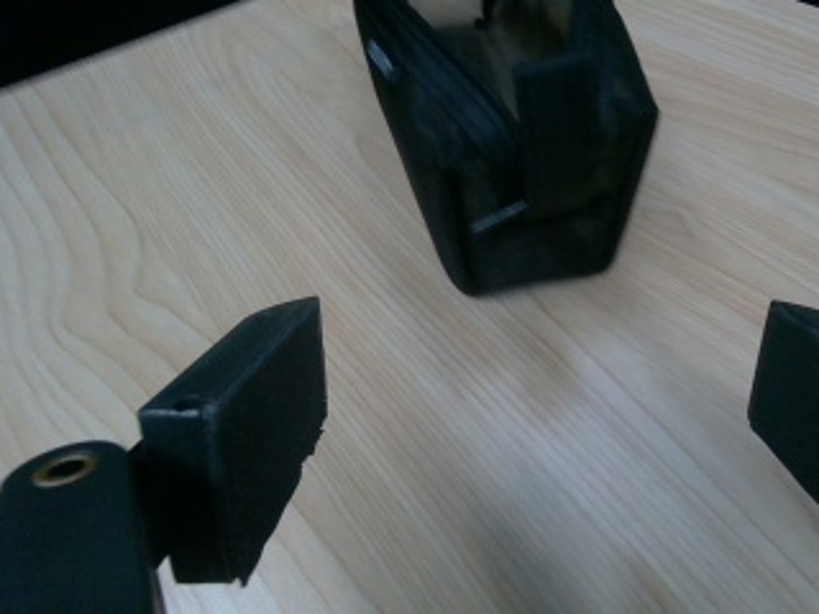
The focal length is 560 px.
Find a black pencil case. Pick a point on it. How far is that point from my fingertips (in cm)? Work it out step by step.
Where the fingertips would meet: pixel (526, 338), depth ~ 11.2 cm
Black pencil case: pixel (513, 124), depth ~ 14.4 cm
Ahead = object depth - fingertip depth = 14.4 - 11.2 = 3.2 cm
Right of the fingertips ~ -0.1 cm
Down from the fingertips ~ -5.4 cm
Distance = sqrt(ahead**2 + right**2 + down**2) = sqrt(3.2**2 + (-0.1)**2 + (-5.4)**2) = 6.3 cm
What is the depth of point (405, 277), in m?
0.198
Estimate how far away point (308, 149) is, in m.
0.249
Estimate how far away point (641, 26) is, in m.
0.302
